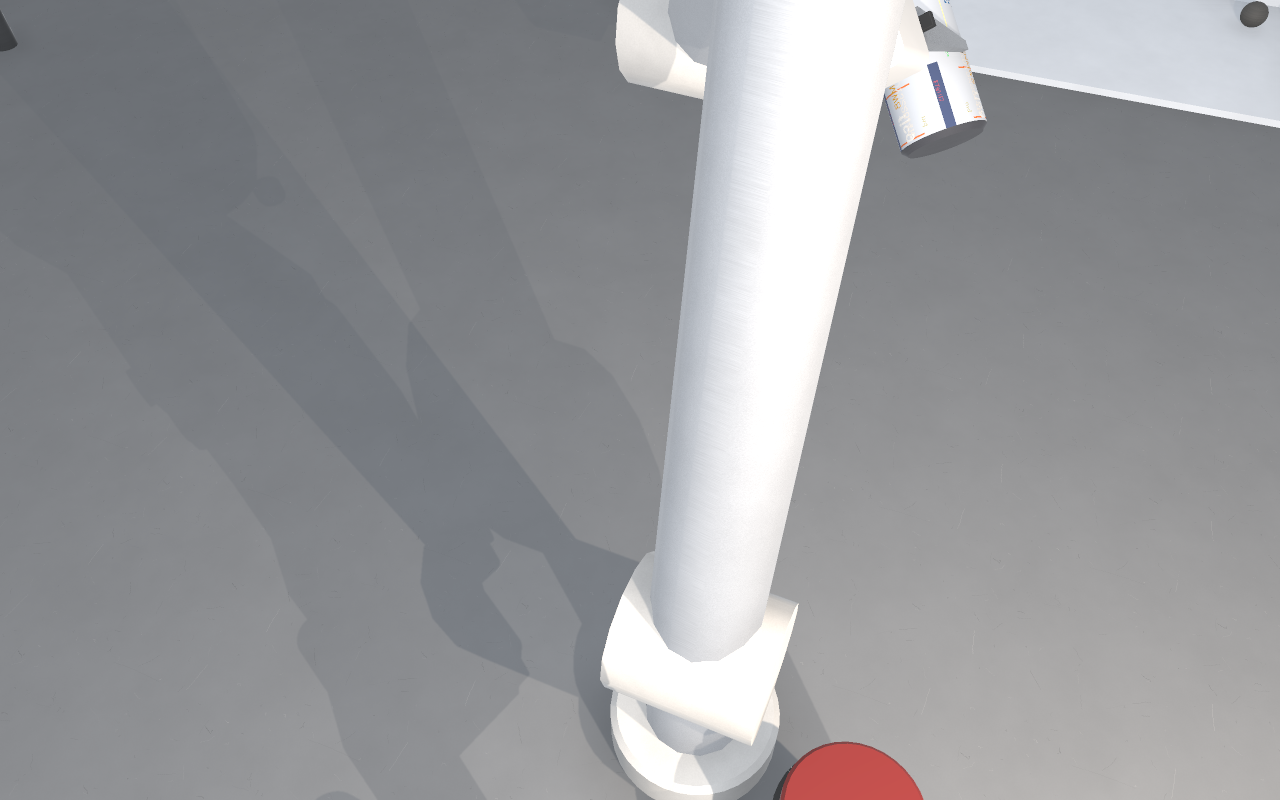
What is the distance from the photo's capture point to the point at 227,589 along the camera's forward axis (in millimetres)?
724

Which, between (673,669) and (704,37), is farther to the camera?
(673,669)

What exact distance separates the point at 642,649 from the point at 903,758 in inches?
8.83

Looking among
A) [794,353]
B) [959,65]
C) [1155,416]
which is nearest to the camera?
[794,353]

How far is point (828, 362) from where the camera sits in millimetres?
871

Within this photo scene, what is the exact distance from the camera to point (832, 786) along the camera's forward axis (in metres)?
0.514

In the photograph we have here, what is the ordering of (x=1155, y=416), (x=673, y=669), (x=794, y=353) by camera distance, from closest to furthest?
(x=794, y=353)
(x=673, y=669)
(x=1155, y=416)

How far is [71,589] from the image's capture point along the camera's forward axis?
28.51 inches

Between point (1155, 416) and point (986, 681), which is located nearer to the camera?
point (986, 681)

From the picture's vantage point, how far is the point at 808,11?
30.3cm

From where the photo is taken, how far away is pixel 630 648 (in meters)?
0.534

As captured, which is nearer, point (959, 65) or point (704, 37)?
point (704, 37)

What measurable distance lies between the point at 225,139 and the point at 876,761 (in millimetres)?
951

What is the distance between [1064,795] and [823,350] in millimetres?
398

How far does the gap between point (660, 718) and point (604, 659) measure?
0.075 metres

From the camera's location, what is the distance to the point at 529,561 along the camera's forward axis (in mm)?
739

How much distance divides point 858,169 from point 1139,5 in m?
1.161

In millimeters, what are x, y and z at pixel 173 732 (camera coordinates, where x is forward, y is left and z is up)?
(653, 309, -220)

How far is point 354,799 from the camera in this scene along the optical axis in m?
0.624

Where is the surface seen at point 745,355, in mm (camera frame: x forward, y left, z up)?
(390, -42, 18)

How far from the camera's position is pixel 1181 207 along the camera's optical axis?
101.2 cm

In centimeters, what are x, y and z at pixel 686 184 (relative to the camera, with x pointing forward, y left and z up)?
(104.0, -4.9, 22.7)

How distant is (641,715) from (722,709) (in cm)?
11.5
